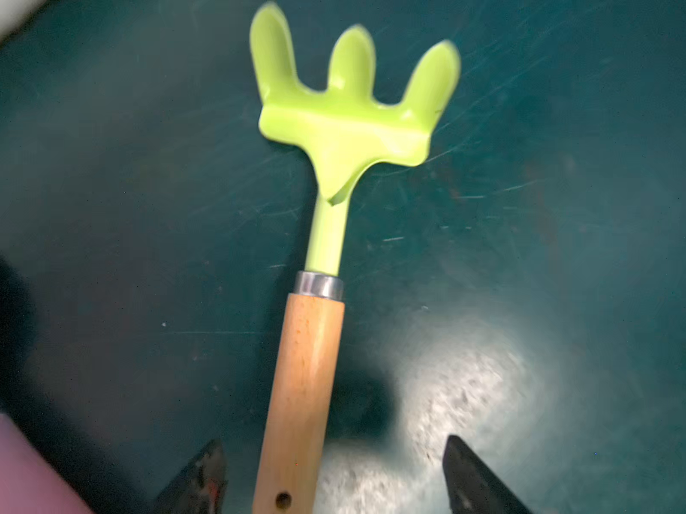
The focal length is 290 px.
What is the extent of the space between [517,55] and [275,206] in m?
0.124

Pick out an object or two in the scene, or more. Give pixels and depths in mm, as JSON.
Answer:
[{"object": "lime-green rake", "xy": [345, 134], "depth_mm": 120}]

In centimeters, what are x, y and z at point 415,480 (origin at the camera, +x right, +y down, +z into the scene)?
(3.0, 8.7, 11.6)

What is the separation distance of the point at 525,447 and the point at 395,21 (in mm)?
180

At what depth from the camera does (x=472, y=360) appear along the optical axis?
12.1 centimetres

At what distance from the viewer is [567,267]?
12.7 centimetres

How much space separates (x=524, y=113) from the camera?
13.2 cm

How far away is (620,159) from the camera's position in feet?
0.432

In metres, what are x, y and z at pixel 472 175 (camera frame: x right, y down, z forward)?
(0.056, -0.033, 0.129)

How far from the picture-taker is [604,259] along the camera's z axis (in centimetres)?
12.8

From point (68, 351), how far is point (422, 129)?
17.0 cm

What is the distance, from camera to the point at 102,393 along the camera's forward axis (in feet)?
0.374

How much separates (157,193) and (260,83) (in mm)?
61

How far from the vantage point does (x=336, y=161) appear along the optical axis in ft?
0.386

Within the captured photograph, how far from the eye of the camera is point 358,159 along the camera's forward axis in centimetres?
11.9
